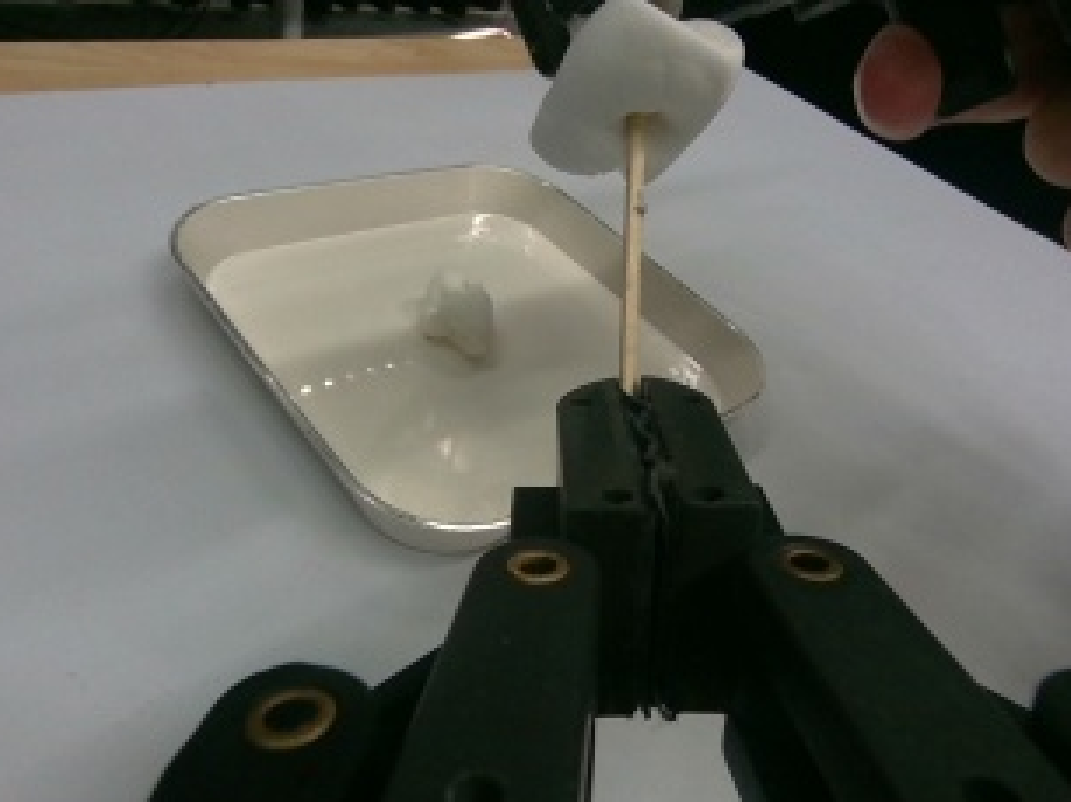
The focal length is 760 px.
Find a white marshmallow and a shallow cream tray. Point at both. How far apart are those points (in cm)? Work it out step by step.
White marshmallow: pixel (456, 313), depth ~ 24.0 cm
Shallow cream tray: pixel (313, 260), depth ~ 25.7 cm
Offset across the image ~ 5.5 cm
Depth offset = 25.7 - 24.0 = 1.7 cm
Distance = sqrt(offset across the image**2 + depth offset**2) = sqrt(5.5**2 + 1.7**2) = 5.8 cm
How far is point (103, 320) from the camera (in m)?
0.216
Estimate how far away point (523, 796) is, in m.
0.048
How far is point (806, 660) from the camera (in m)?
0.060
